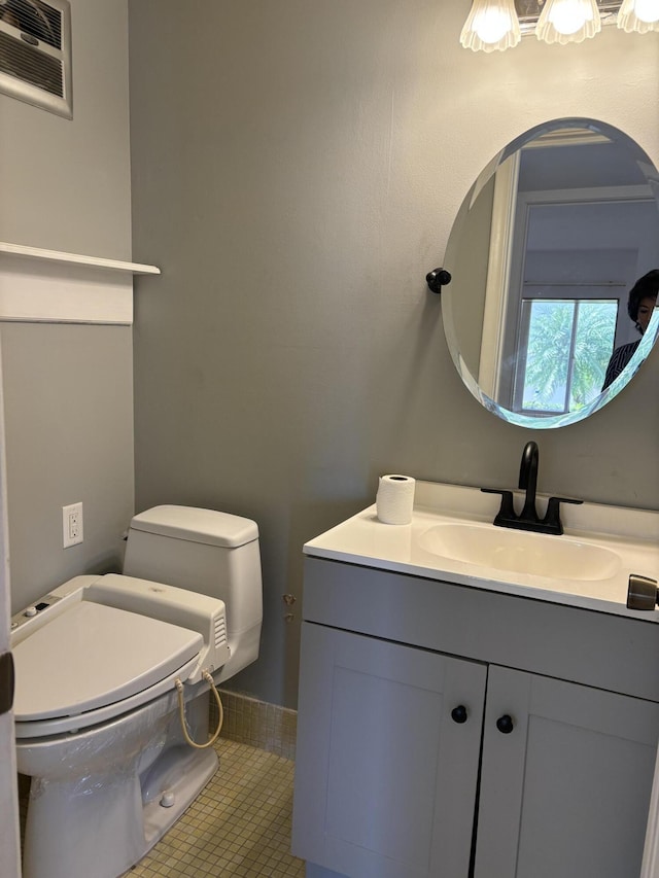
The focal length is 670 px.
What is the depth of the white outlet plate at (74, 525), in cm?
195.7
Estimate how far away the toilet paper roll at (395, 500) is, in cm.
159.6
